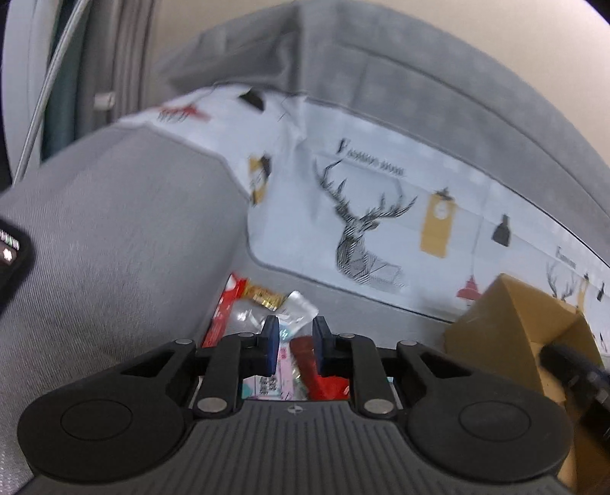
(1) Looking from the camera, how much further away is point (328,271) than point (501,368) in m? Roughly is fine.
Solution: 0.16 metres
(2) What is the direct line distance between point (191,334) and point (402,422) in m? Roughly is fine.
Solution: 0.20 metres
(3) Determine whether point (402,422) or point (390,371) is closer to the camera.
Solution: point (402,422)
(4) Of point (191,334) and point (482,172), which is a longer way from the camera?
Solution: point (482,172)
